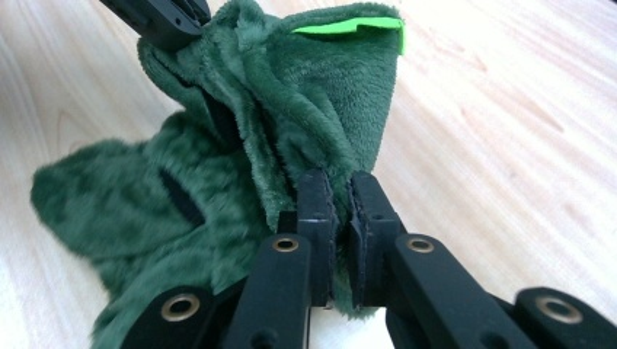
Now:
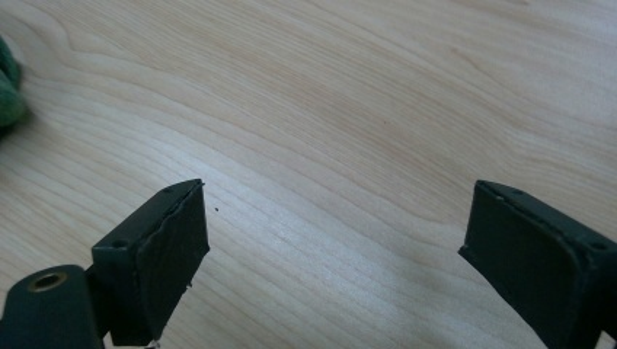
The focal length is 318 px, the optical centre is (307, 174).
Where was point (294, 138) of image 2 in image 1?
out of view
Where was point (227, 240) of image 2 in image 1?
out of view
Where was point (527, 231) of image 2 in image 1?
on the gripper
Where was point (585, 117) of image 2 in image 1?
out of view
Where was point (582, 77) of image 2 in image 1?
out of view
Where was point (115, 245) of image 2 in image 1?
on the gripper
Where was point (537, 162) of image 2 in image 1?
out of view
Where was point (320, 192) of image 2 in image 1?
out of view
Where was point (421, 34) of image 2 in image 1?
out of view
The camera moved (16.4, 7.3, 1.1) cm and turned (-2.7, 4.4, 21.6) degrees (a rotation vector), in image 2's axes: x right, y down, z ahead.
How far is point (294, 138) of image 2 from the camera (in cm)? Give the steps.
In image 1: out of view, so can't triangulate
Estimated depth ≈ 15.1 cm
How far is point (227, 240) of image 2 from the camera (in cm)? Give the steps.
In image 1: out of view, so can't triangulate
Estimated depth ≈ 13.1 cm
